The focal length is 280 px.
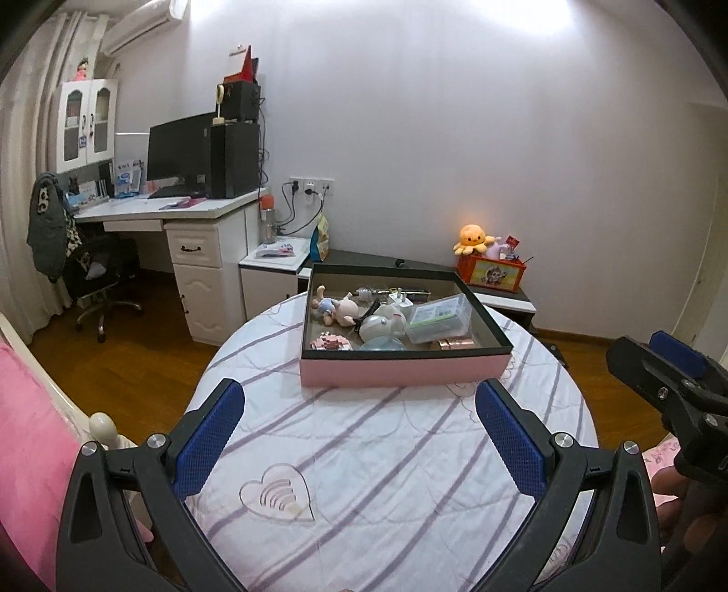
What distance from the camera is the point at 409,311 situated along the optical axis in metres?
0.41

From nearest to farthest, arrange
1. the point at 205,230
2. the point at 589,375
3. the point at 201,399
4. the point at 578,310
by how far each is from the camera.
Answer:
the point at 201,399
the point at 205,230
the point at 589,375
the point at 578,310

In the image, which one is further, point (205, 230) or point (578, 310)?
point (578, 310)

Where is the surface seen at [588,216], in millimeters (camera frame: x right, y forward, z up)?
(1424, 1229, 511)

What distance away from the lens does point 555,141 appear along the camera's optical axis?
1.07 meters

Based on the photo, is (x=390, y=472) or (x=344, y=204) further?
(x=344, y=204)

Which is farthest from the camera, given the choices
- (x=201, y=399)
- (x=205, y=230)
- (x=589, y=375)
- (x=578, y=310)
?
(x=578, y=310)

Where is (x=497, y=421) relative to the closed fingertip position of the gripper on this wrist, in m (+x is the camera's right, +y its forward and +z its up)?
(0.051, -0.045, -0.009)

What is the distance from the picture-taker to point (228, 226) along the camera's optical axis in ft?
3.60

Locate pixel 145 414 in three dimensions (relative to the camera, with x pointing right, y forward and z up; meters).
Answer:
(-0.928, 0.896, -0.503)

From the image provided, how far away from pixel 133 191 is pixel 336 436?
2171mm

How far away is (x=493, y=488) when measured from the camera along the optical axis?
215 mm

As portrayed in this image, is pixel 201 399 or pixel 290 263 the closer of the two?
pixel 201 399

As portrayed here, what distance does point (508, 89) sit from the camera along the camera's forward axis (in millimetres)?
989

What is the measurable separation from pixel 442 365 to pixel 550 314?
1.74 m

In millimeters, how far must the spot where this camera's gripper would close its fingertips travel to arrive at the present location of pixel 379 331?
249

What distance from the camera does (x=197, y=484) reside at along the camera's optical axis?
6.2cm

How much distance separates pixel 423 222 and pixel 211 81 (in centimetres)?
153.2

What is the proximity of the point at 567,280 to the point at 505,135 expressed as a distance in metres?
1.00

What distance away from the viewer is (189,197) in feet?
3.91

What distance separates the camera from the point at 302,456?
9.58 inches

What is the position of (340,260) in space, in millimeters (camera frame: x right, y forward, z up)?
(-88, 1445, 204)

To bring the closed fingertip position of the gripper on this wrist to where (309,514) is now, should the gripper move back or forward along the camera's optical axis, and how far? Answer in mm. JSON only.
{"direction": "forward", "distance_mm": 59}

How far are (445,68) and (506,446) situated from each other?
1.57 metres

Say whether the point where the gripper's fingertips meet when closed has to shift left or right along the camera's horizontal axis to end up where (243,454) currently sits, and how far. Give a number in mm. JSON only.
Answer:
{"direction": "left", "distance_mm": 113}

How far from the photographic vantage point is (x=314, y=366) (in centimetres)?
31.4

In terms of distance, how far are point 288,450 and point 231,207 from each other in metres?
1.11
